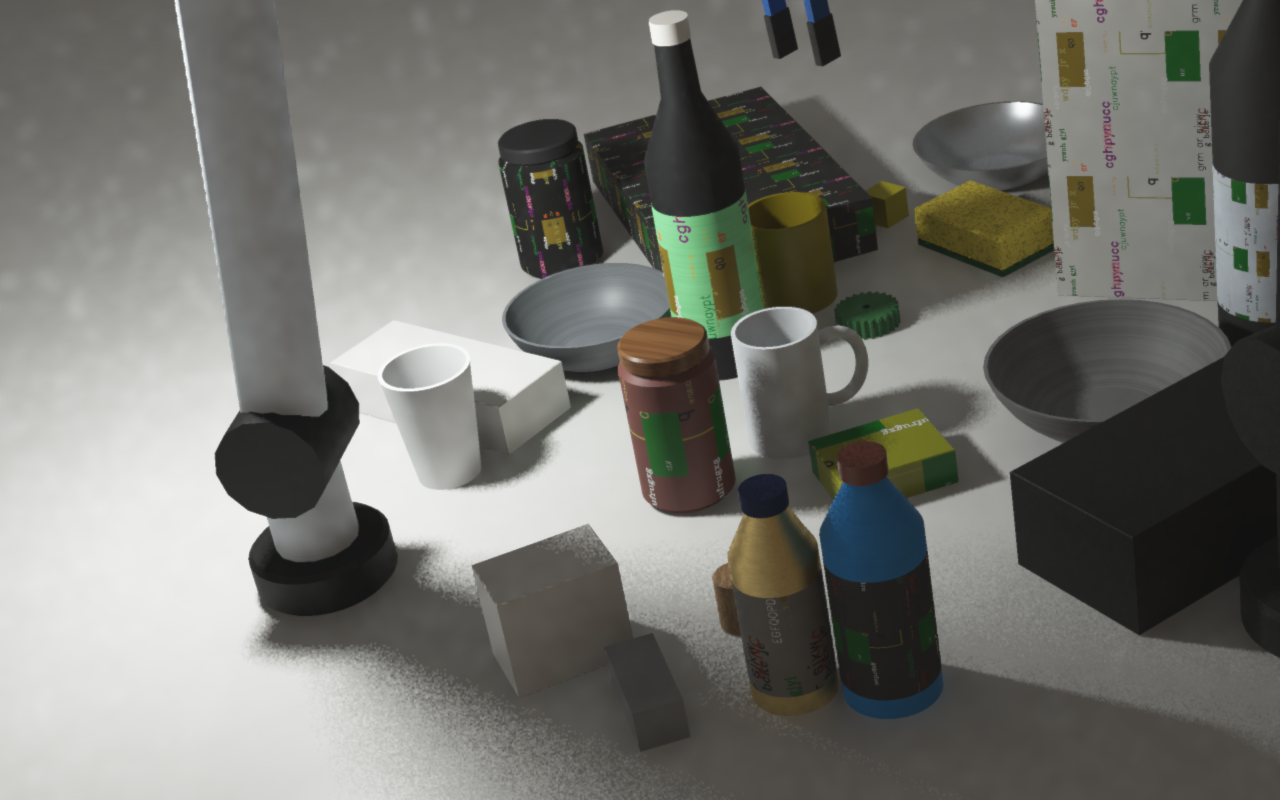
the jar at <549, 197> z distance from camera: 1.9 meters.
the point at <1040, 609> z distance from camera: 1.4 meters.
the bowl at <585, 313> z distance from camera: 1.9 meters.
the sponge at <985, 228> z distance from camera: 1.8 meters.
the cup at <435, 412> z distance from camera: 1.6 meters.
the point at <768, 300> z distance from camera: 1.8 meters.
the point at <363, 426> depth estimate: 1.8 meters.
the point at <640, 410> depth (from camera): 1.5 meters.
